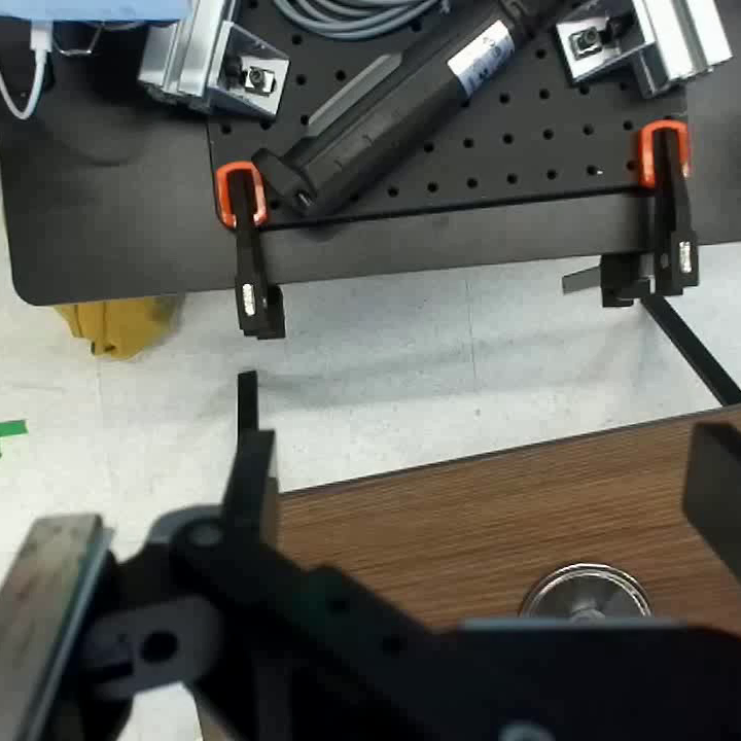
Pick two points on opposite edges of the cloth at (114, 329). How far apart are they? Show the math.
Physical span ≈ 14.6 cm
Edge pixels: (72, 333), (171, 325)
Span in pixels = sqrt((171 - 72)^2 + (333 - 325)^2) = 99 px
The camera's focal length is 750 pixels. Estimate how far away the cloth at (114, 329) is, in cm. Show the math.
Depth = focal length * physical span / span in pixels = 750 * 14.6 / 99 = 110.6 cm
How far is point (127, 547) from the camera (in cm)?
126.0
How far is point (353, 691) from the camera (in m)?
0.080
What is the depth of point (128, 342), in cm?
116.0
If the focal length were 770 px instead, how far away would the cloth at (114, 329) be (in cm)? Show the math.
Depth = focal length * physical span / span in pixels = 770 * 14.6 / 99 = 113.6 cm
